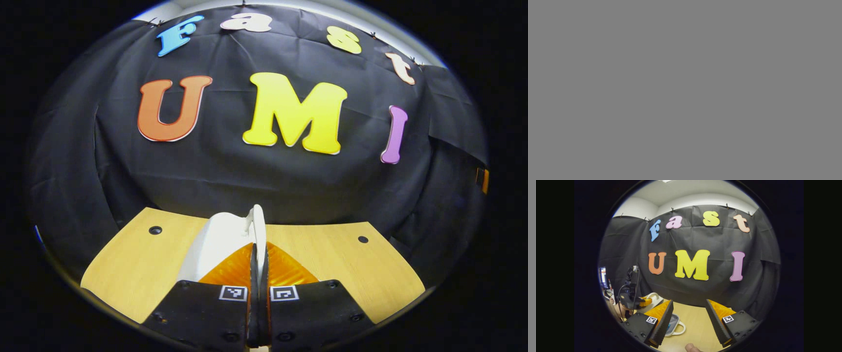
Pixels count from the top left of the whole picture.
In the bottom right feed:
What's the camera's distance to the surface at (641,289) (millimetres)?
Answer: It's roughly 1181 millimetres from the lens.
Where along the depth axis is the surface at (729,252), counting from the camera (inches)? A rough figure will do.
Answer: The camera is 24 inches from the surface at (729,252).
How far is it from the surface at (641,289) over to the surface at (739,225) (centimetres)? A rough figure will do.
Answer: I get 174 centimetres.
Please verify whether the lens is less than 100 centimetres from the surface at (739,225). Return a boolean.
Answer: true
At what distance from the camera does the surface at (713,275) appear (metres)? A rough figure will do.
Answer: 0.69 metres or so.
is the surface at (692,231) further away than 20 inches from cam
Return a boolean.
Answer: true
